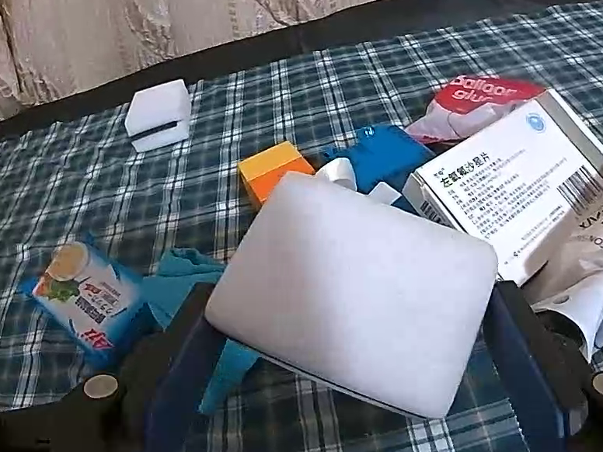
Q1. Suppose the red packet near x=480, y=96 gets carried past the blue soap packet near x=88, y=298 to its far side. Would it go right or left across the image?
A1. left

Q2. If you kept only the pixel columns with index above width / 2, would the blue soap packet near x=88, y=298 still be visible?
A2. no

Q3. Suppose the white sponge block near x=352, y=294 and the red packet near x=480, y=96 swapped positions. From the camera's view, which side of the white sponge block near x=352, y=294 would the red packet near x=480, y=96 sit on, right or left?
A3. left

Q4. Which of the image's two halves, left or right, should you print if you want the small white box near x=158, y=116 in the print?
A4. left

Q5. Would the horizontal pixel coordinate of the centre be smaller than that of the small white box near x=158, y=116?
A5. no

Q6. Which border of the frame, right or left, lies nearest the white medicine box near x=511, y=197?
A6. right

